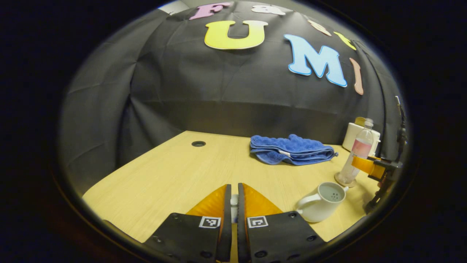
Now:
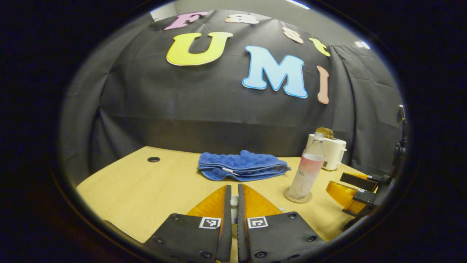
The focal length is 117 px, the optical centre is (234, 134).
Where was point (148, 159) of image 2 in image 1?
[192, 143]
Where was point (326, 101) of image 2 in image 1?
[361, 92]
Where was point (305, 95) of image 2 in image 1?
[345, 84]
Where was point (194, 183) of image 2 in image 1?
[249, 167]
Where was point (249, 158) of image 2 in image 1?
[299, 142]
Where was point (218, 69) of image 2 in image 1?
[261, 54]
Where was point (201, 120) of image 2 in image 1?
[250, 103]
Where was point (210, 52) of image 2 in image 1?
[251, 38]
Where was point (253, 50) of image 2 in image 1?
[292, 39]
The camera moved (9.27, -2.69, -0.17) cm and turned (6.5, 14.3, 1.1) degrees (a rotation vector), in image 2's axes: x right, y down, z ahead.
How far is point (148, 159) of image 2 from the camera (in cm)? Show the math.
Match in image 1: (192, 143)
Lens distortion: too large to triangulate
Depth by eye: about 40.4 cm
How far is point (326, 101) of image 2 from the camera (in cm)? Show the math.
Match in image 1: (361, 92)
Lens distortion: too large to triangulate
Depth by eye: about 53.8 cm
